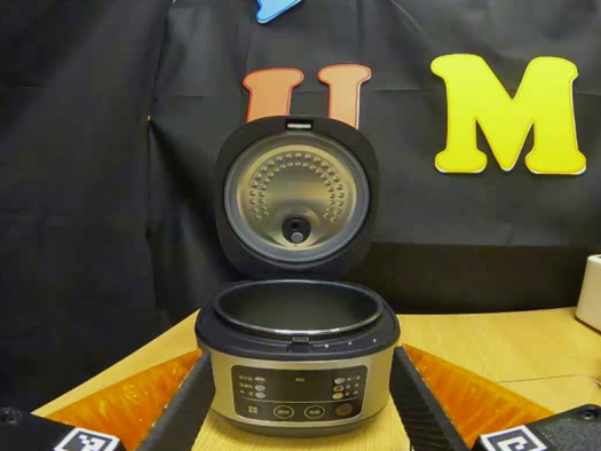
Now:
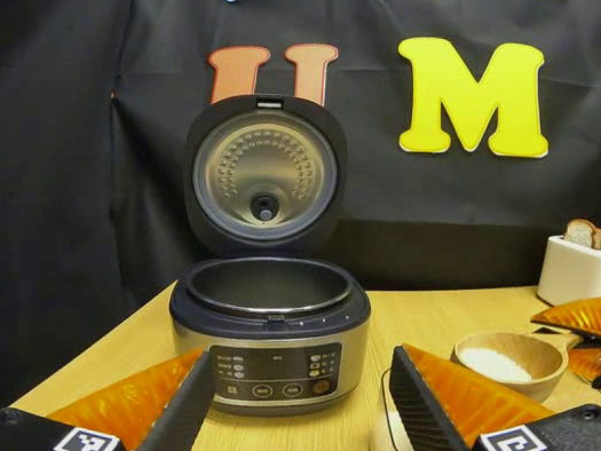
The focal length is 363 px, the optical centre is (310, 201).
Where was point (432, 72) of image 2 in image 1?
[465, 90]
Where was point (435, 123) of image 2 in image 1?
[471, 142]
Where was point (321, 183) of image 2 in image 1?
[353, 205]
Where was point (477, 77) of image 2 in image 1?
[511, 93]
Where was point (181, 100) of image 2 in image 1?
[216, 122]
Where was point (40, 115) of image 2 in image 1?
[77, 135]
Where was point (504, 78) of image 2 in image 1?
[538, 93]
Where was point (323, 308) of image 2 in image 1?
[350, 330]
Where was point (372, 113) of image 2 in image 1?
[407, 134]
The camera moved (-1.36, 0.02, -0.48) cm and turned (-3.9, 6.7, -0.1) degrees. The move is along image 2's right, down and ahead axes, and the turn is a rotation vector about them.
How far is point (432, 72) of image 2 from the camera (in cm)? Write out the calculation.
Same point in image 1: (465, 90)
Lens distortion: too large to triangulate
Depth ≈ 68.6 cm
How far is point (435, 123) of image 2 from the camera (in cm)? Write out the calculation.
Same point in image 1: (471, 142)
Lens distortion: too large to triangulate
Depth ≈ 69.8 cm
